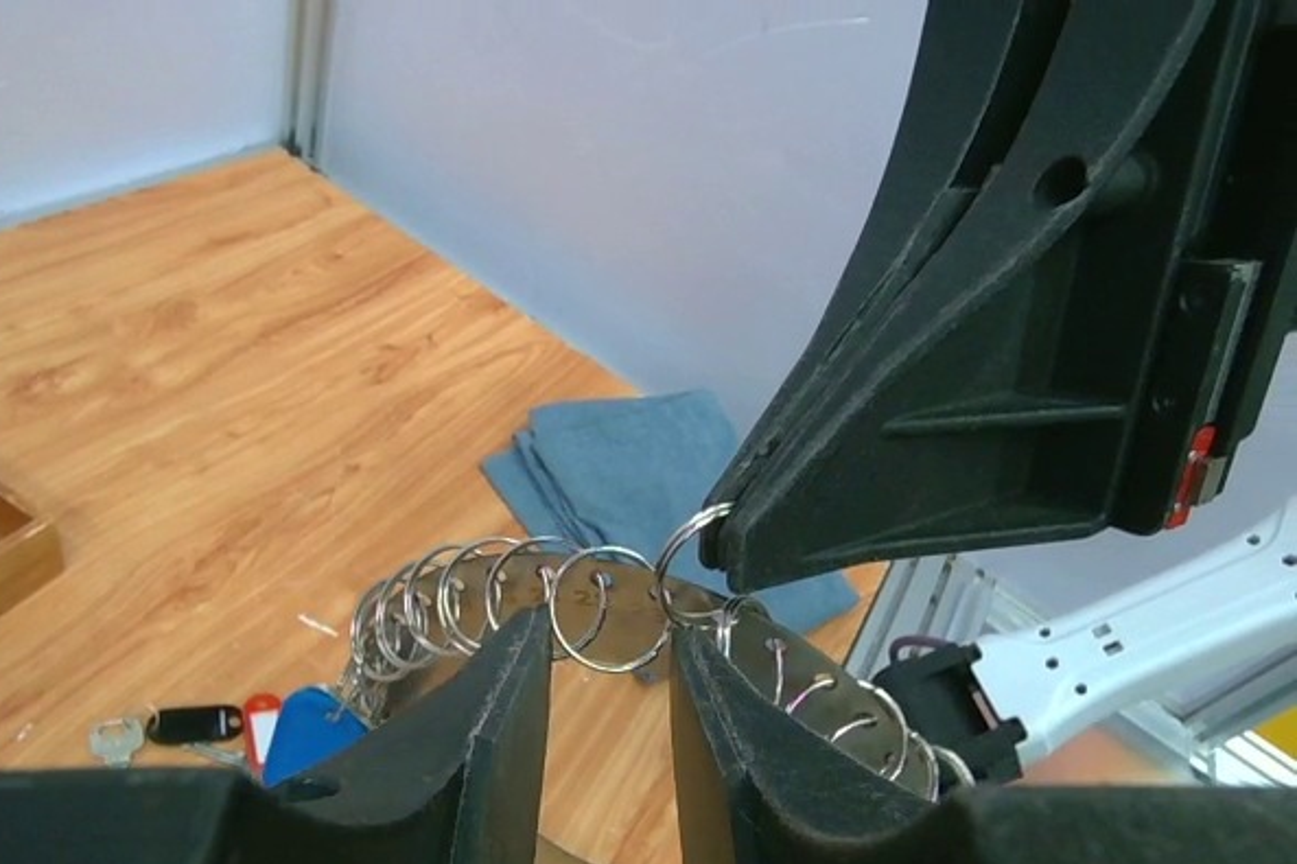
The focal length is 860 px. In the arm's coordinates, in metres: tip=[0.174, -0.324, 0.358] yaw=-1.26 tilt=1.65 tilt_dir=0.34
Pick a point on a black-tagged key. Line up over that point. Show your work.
Black-tagged key: pixel (176, 727)
Where the gripper would land: (595, 659)
Offset right in the image ≈ -0.135 m
Offset up in the image ≈ 0.145 m, after correcting for the viewing angle (in raw pixels, the point is below the landing spot)
Image right, in the arm's axes = (cos(yaw), sin(yaw)) = (cos(-1.26), sin(-1.26)) = (0.306, -0.952)
Image up, in the arm's axes = (-sin(yaw), cos(yaw)) = (0.952, 0.306)
Move = offset right * image right + offset up * image up = -0.135 * (0.306, -0.952) + 0.145 * (0.952, 0.306) = (0.097, 0.173) m
Goal = tip + move = (0.174, -0.324) + (0.097, 0.173) = (0.271, -0.151) m
Distance to move = sqrt(0.097^2 + 0.173^2) = 0.198 m
Lined up already (within 0.02 m)? 0.198 >= 0.02, so no
